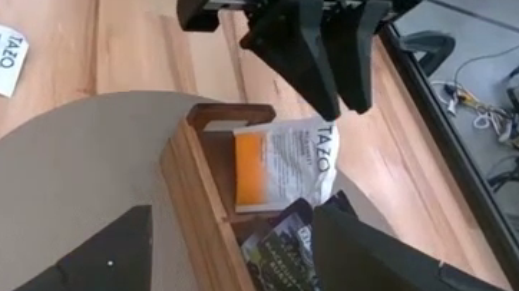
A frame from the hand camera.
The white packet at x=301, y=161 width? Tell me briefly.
About 6.6 cm across.
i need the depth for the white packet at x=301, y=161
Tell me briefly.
Estimated at 31.0 cm.
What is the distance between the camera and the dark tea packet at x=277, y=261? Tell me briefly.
Looks like 27.3 cm.
